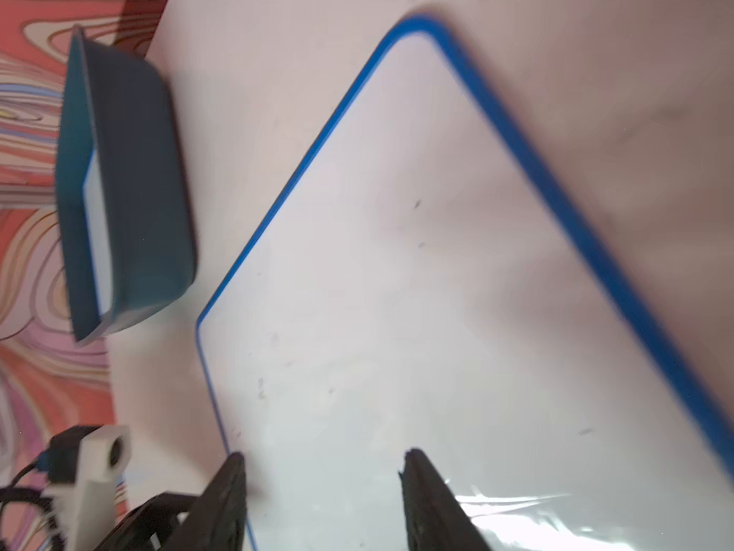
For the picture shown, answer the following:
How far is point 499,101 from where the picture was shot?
0.423 ft

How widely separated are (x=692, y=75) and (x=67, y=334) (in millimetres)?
895

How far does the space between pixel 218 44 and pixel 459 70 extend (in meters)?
0.219

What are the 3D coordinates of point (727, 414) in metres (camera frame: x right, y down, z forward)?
(0.090, 0.033, 0.101)

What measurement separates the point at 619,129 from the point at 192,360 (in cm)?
37.4

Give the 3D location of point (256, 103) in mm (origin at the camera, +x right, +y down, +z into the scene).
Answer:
(-76, -109, 232)

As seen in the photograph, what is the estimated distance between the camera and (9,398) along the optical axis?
0.586 meters

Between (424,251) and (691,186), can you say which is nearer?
(691,186)

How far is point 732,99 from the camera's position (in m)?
0.094

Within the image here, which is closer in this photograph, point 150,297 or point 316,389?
point 316,389

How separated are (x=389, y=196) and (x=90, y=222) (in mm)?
521

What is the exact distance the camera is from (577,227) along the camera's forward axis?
0.386ft

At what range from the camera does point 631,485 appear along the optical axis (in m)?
0.116

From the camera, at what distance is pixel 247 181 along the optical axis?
0.249 metres

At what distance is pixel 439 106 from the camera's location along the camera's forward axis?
144 mm

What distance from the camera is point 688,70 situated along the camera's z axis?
99 mm

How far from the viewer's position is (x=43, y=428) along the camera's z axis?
0.614m

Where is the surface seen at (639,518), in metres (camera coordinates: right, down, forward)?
(0.079, 0.067, 0.116)

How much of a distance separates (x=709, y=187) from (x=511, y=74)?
0.205 feet

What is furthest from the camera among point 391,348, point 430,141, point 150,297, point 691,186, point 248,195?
point 150,297

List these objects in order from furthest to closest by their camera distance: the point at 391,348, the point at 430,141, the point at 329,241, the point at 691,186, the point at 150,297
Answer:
the point at 150,297 → the point at 329,241 → the point at 391,348 → the point at 430,141 → the point at 691,186

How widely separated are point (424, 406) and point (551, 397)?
5.3cm

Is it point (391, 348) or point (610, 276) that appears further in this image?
point (391, 348)
